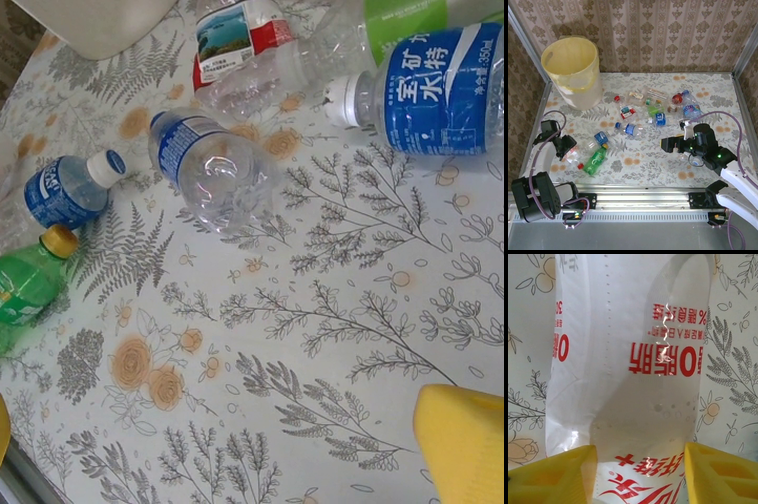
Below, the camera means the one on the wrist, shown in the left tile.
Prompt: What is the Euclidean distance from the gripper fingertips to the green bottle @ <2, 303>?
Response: 32.2 centimeters

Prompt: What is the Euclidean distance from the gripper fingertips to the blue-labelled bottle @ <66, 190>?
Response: 30.6 centimeters

